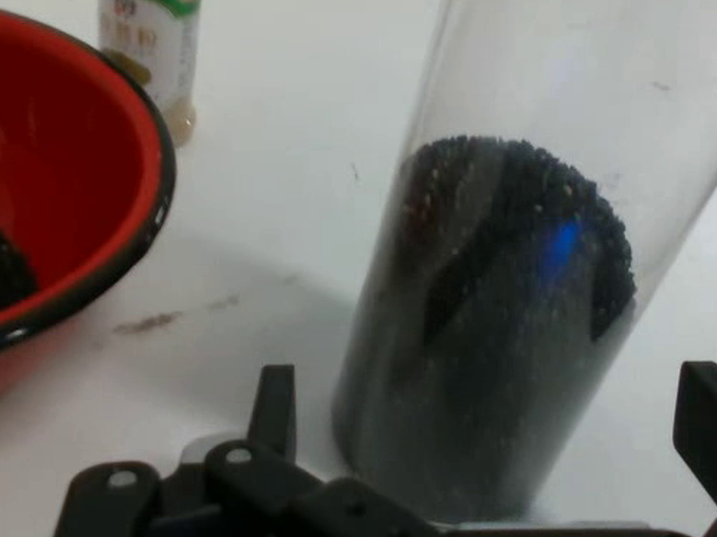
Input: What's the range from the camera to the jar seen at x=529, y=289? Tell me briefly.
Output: The distance between the lens and the jar seen at x=529, y=289 is 180 mm.
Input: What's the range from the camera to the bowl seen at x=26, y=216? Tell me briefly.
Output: The distance between the lens and the bowl seen at x=26, y=216 is 270 mm.
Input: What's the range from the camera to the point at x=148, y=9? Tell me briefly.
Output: The distance between the lens and the point at x=148, y=9 is 291 mm.
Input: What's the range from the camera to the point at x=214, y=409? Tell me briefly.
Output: The distance between the lens and the point at x=214, y=409 is 248 mm.
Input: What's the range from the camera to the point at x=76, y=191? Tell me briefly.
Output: The distance between the lens and the point at x=76, y=191 is 260 mm.
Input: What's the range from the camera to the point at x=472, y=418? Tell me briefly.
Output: The distance between the lens and the point at x=472, y=418 is 206 mm.
